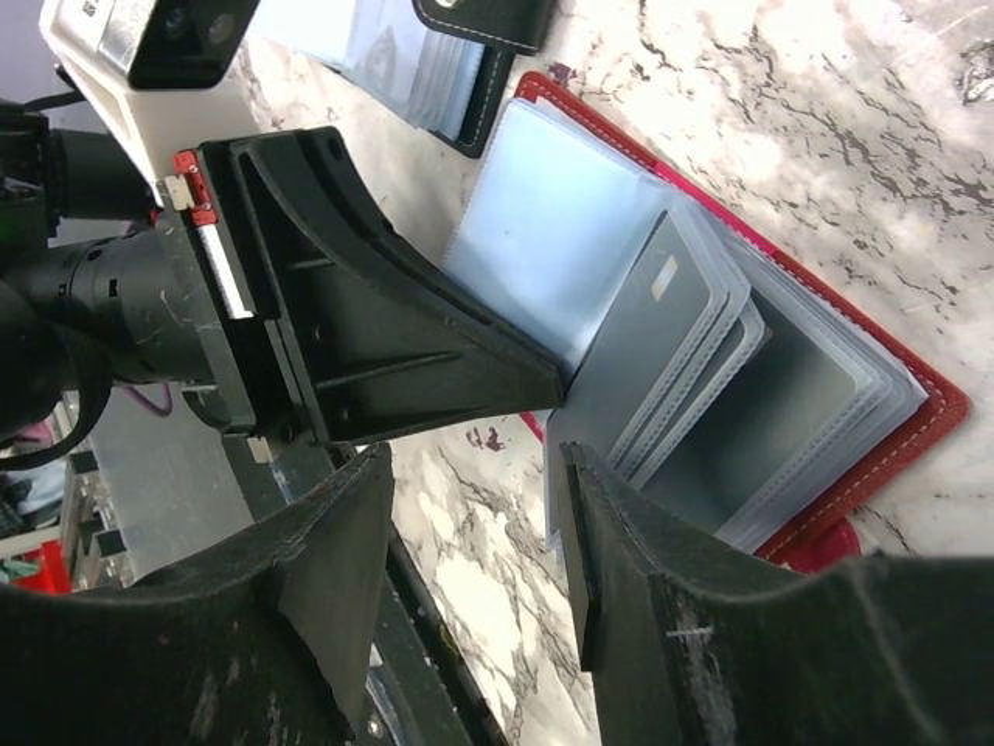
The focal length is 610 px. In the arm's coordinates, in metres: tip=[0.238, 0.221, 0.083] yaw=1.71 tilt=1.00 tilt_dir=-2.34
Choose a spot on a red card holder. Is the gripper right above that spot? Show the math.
Red card holder: at (943, 411)
Going straight down, the gripper lands at: (582, 428)
Gap right in the picture ≈ 0.083 m
Gap up in the picture ≈ 0.012 m
Picture right, in the arm's axes = (cos(yaw), sin(yaw)) = (cos(1.71), sin(1.71)) = (-0.139, 0.990)
Picture up, in the arm's axes = (-sin(yaw), cos(yaw)) = (-0.990, -0.139)
Move = gap right × picture right + gap up × picture up = 0.083 × (-0.139, 0.990) + 0.012 × (-0.990, -0.139) = (-0.023, 0.081) m
New position = tip + move = (0.238, 0.221) + (-0.023, 0.081) = (0.215, 0.302) m
Length of the move = √((-0.023)² + 0.081²) = 0.084 m
Lined up (within 0.02 m)? 0.084 ≥ 0.02, so no
